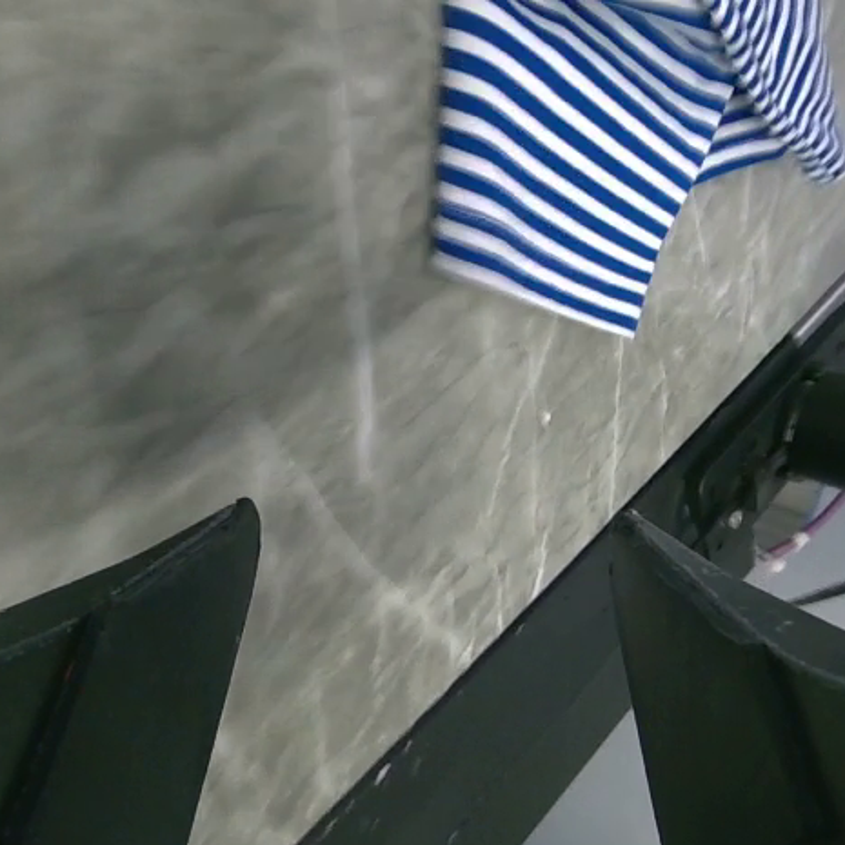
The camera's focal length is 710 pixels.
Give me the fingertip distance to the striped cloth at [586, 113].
6.1 inches
